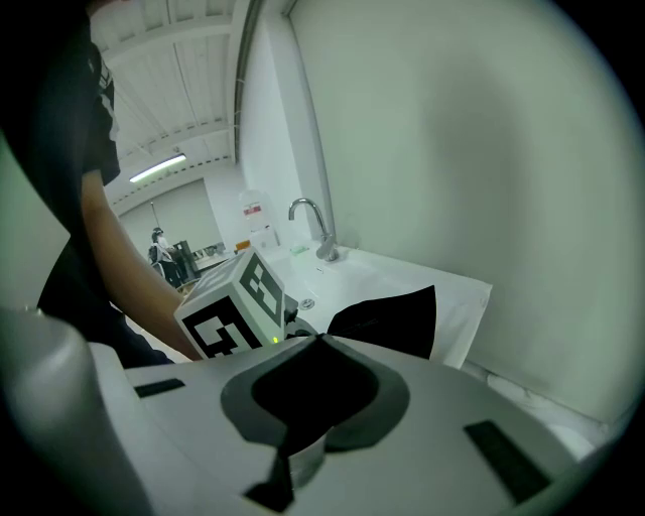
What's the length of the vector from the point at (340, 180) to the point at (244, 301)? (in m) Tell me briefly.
Roughly 0.705 m in a straight line.

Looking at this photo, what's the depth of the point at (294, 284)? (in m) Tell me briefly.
Looks like 0.727 m.

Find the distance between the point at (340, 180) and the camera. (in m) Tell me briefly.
About 0.664 m from the camera.

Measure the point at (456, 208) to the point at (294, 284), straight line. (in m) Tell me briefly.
My estimate is 0.690 m.

